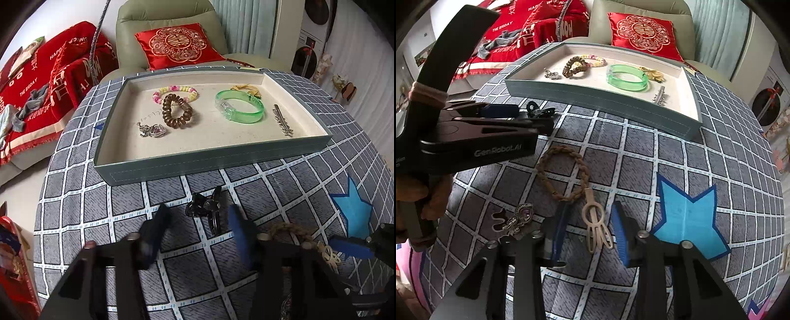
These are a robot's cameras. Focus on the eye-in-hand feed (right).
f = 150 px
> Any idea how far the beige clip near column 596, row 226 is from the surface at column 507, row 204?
86 millimeters
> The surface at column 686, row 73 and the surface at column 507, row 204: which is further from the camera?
the surface at column 686, row 73
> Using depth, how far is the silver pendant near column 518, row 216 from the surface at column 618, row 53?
357 millimeters
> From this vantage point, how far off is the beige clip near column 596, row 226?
117 millimeters
